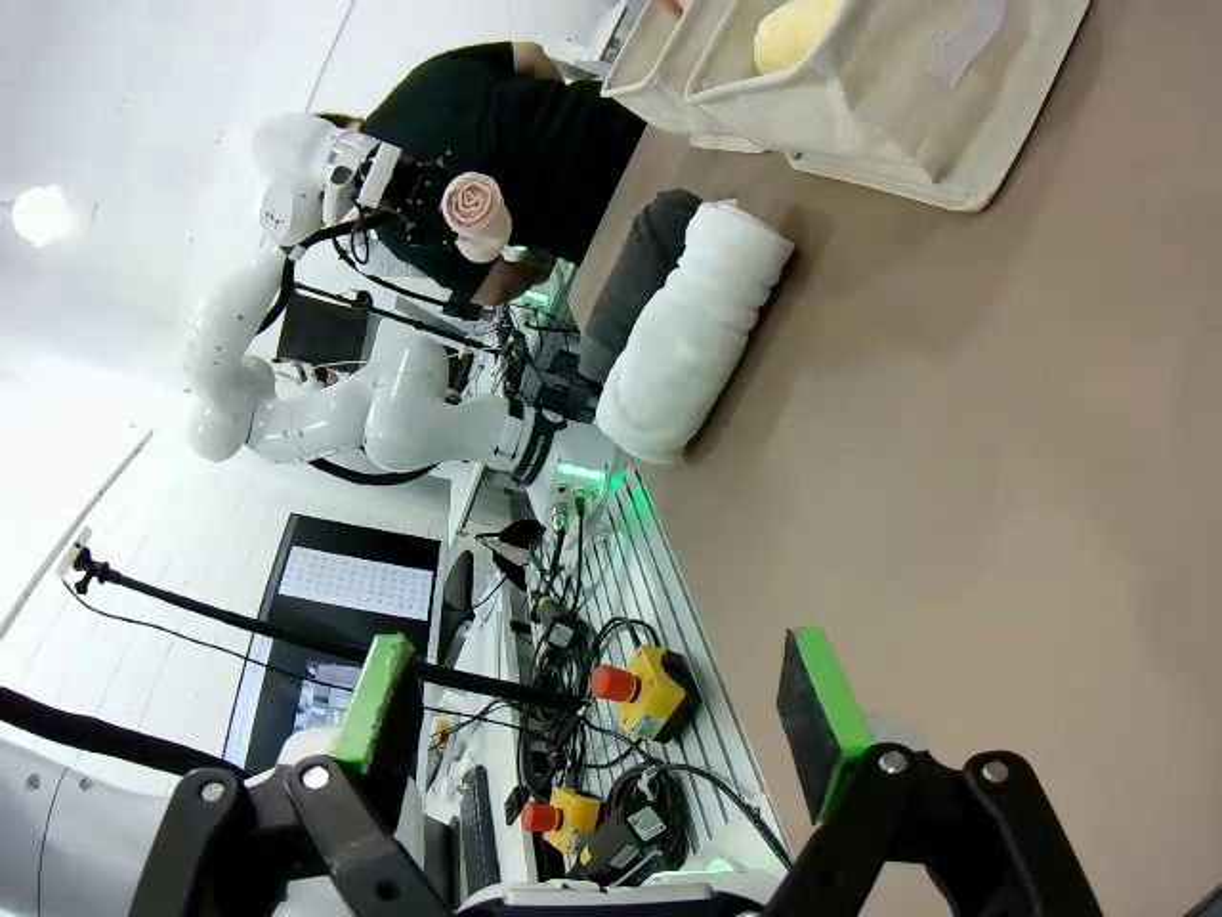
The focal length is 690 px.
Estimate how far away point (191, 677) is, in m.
2.64
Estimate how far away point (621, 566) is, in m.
0.99
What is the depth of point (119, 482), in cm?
323.7
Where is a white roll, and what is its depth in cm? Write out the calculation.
Pixel: (673, 371)
Opposite edges: (628, 450), (754, 219)
Size in pixels = sqrt((754 - 628)^2 + (450 - 219)^2) = 263 px
Real size: about 20.6 cm
Distance from the camera = focal length * real size / size in pixels = 690 * 20.6 / 263 = 54.0 cm
